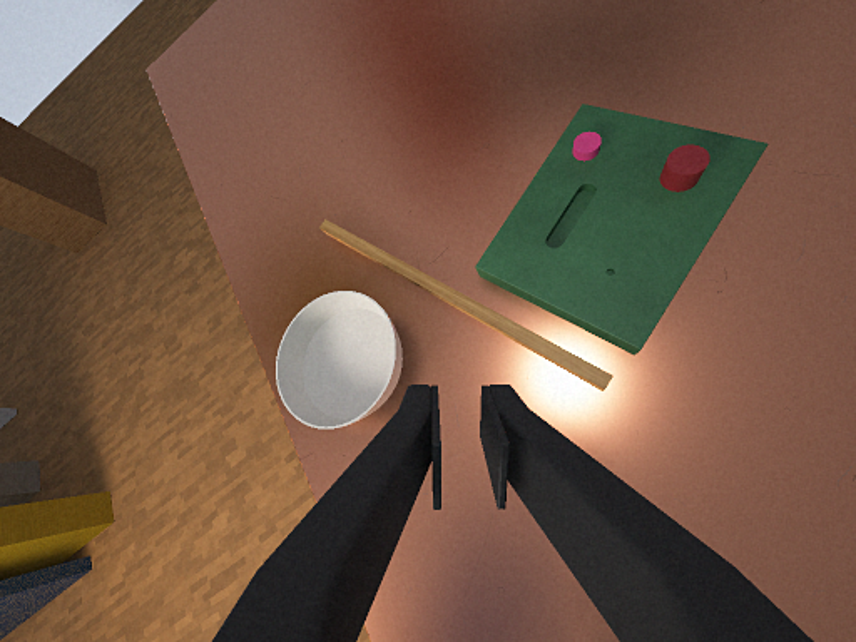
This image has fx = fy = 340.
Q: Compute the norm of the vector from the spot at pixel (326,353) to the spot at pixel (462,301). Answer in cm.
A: 13.7
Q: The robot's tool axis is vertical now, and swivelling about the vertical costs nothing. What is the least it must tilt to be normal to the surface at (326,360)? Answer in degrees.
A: 0
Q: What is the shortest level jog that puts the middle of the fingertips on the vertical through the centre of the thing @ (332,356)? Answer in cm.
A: 14.6
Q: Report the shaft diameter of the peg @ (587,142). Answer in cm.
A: 2.0
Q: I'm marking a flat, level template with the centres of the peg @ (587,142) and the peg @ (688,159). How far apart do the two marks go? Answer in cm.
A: 6.8
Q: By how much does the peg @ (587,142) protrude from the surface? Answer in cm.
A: 0.8
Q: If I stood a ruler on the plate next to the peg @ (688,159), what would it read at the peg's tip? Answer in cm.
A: 1.8
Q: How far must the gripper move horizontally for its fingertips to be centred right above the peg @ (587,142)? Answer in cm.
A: 21.7
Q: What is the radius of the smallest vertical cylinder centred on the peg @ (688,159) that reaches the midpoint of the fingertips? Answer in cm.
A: 20.8
